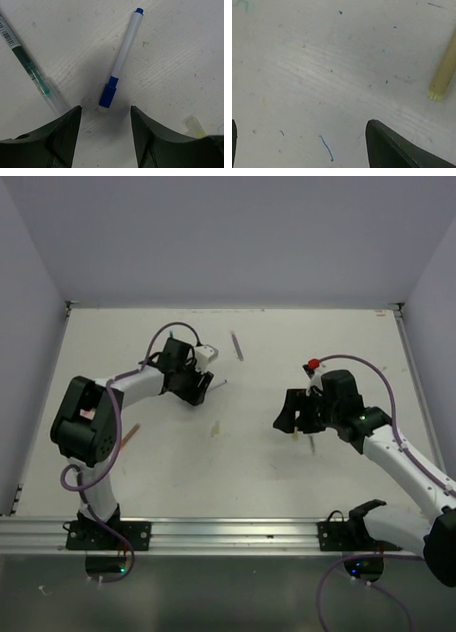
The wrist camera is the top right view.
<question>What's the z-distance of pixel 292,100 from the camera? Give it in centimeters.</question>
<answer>28.8 centimeters</answer>
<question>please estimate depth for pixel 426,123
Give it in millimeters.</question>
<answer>251 millimeters</answer>
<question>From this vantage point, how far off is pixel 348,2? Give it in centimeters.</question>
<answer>25.6 centimeters</answer>
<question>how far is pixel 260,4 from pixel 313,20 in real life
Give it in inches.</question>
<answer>2.2 inches</answer>
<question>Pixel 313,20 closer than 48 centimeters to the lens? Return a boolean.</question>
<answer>true</answer>
